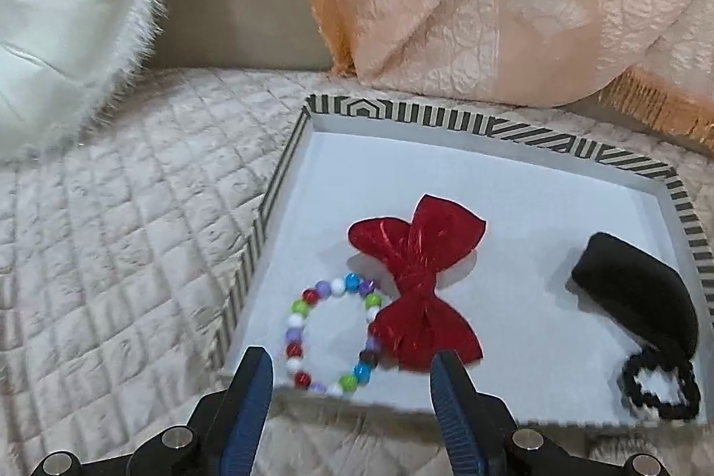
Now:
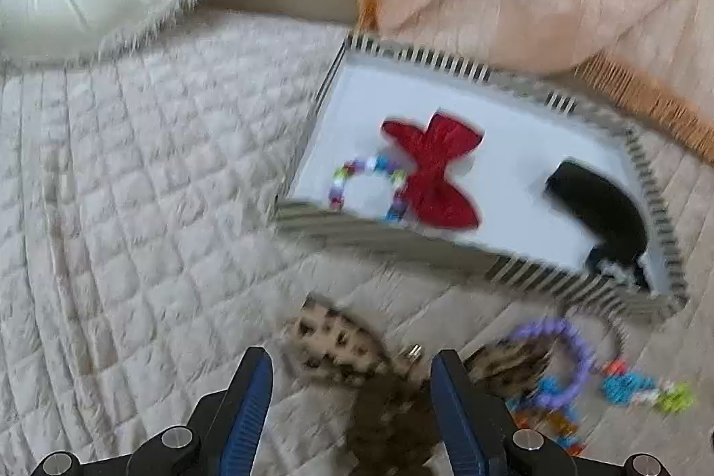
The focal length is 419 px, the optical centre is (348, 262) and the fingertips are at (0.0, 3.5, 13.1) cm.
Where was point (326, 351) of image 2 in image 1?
out of view
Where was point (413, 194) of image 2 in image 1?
[392, 331]
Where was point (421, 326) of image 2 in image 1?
out of view
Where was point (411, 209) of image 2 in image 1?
[390, 352]
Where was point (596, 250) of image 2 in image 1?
[633, 361]
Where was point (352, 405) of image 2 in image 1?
out of view
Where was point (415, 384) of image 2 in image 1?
out of view
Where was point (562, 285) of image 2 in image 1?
[587, 432]
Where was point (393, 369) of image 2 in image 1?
out of view
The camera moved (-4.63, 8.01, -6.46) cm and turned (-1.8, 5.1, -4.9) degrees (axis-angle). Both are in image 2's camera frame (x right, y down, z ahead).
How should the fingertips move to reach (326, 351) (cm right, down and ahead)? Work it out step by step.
Same point in image 1: out of view, so can't triangulate
Depth ≈ 20.6 cm
Right of the camera = (x - centre x) · depth / focal length = (326 - 348) · 20.6 / 419 = -1.1 cm
Down from the camera = (y - centre y) · depth / focal length = (351 - 262) · 20.6 / 419 = 4.4 cm
Offset = (right, down, depth) - fingertips = (-1.1, 4.4, 20.6) - (0.0, 3.5, 13.1) = (-1.1, 0.9, 7.5) cm
Would the fingertips close on that exact spot? no
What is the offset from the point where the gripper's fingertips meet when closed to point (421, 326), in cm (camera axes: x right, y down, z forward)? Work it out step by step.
Same point in image 1: out of view, so can't triangulate
Depth ≈ 25.7 cm
Right of the camera = (x - centre x) · depth / focal length = (421 - 348) · 25.7 / 419 = 4.5 cm
Down from the camera = (y - centre y) · depth / focal length = (326 - 262) · 25.7 / 419 = 3.9 cm
Offset = (right, down, depth) - fingertips = (4.5, 3.9, 25.7) - (0.0, 3.5, 13.1) = (4.5, 0.4, 12.6) cm
Would the fingertips close on that exact spot? no
